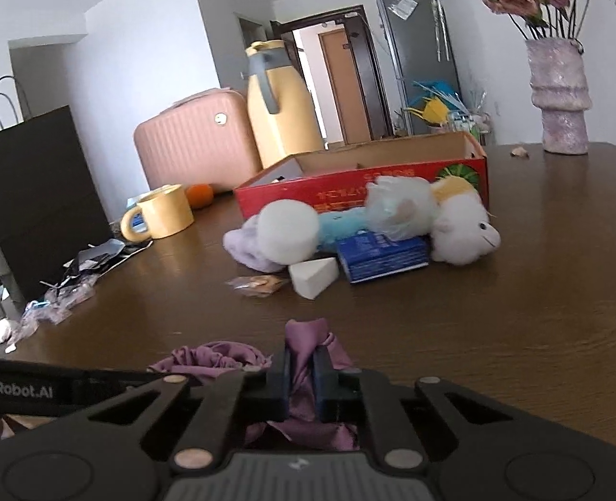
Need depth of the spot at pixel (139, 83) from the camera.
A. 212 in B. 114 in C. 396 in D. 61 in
B. 114 in
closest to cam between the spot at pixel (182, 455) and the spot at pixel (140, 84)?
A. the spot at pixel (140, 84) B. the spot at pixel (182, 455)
B. the spot at pixel (182, 455)
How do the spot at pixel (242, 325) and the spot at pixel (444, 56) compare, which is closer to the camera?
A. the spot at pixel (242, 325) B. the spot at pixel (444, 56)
A. the spot at pixel (242, 325)
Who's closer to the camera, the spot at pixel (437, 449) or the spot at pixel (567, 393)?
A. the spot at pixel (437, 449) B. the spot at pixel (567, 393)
A. the spot at pixel (437, 449)
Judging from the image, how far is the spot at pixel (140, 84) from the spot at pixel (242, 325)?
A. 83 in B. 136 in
B. 136 in
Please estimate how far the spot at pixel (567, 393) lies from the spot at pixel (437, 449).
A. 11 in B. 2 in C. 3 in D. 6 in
D. 6 in
